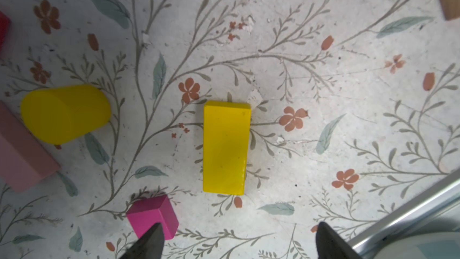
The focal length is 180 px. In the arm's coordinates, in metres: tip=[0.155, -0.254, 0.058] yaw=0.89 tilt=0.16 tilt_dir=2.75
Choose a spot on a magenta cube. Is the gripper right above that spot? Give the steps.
Magenta cube: at (153, 215)
Going straight down, the gripper lands at: (240, 188)
Gap right in the picture ~ -0.067 m
Gap up in the picture ~ -0.025 m
Picture right, in the arm's axes = (cos(yaw), sin(yaw)) = (cos(0.89), sin(0.89)) = (0.629, 0.777)
Picture up, in the arm's axes = (-sin(yaw), cos(yaw)) = (-0.777, 0.629)
Move = gap right * picture right + gap up * picture up = -0.067 * (0.629, 0.777) + (-0.025) * (-0.777, 0.629) = (-0.023, -0.068) m
Goal = tip + move = (0.155, -0.254) + (-0.023, -0.068) = (0.132, -0.322) m
Distance to move = sqrt((-0.023)**2 + (-0.068)**2) = 0.072 m
Lined up (within 0.02 m)? 0.072 >= 0.02, so no
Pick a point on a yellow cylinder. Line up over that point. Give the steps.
Yellow cylinder: at (64, 113)
Going straight down, the gripper lands at: (240, 188)
Gap right in the picture ~ -0.098 m
Gap up in the picture ~ 0.054 m
Picture right, in the arm's axes = (cos(yaw), sin(yaw)) = (cos(0.89), sin(0.89)) = (0.629, 0.777)
Picture up, in the arm's axes = (-sin(yaw), cos(yaw)) = (-0.777, 0.629)
Move = gap right * picture right + gap up * picture up = -0.098 * (0.629, 0.777) + 0.054 * (-0.777, 0.629) = (-0.104, -0.042) m
Goal = tip + move = (0.155, -0.254) + (-0.104, -0.042) = (0.051, -0.296) m
Distance to move = sqrt((-0.104)**2 + (-0.042)**2) = 0.112 m
Already lined up (within 0.02 m)? 0.112 >= 0.02, so no
